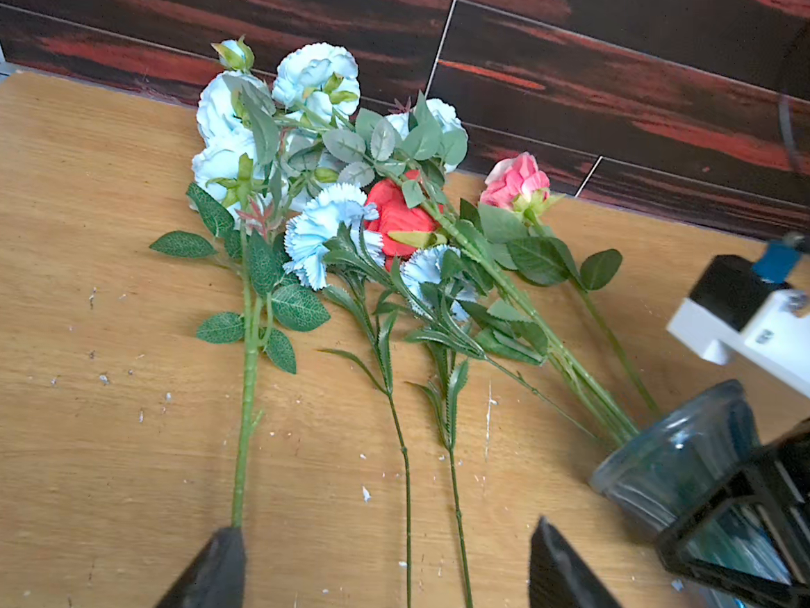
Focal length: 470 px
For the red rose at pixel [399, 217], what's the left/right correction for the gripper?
right by 16 millimeters
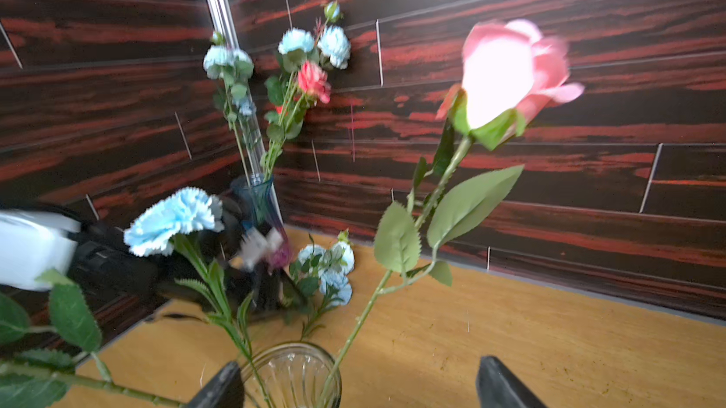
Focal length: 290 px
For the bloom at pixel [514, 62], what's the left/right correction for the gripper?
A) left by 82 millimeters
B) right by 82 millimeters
B
